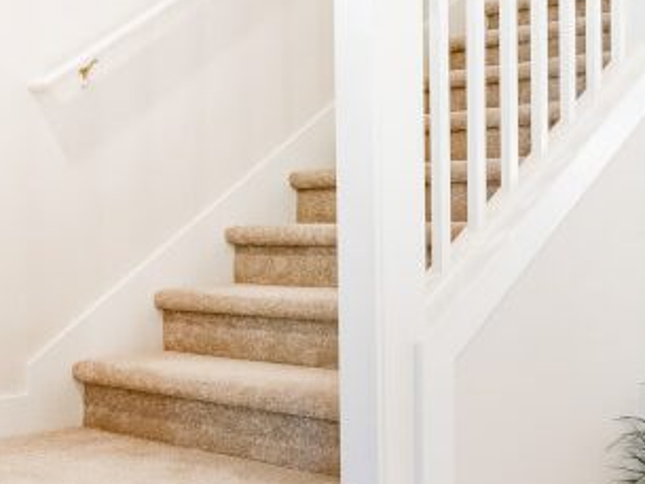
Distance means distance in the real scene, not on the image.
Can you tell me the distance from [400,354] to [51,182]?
125 cm

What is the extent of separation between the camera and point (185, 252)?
134 inches

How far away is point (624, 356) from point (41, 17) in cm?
178

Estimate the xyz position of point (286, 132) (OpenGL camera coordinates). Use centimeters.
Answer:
(-12, 36, -379)

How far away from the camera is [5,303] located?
2.96 m

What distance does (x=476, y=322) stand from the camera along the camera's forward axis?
246 centimetres

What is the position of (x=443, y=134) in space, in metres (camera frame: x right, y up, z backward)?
(0.25, 0.23, -2.43)

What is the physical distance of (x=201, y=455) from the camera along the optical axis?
2.61 meters

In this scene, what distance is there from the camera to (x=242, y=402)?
8.29 ft

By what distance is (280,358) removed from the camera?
2878 millimetres

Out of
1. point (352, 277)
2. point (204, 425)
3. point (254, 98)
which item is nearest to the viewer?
point (352, 277)

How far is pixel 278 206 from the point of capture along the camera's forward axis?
3723 mm

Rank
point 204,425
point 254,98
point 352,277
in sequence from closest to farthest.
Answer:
point 352,277 < point 204,425 < point 254,98

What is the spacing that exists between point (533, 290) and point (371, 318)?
1.94 feet

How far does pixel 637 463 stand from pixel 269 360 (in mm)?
1028

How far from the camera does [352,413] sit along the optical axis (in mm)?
2237

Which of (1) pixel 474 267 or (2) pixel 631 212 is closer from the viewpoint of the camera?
(1) pixel 474 267

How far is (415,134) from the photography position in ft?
7.65

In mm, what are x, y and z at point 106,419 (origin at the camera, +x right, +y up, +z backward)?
(-566, -466, -2986)

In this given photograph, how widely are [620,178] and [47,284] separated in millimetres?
1539

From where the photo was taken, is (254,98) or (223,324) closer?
(223,324)

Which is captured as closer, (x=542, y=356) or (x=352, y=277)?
(x=352, y=277)

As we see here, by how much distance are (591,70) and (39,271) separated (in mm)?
1559
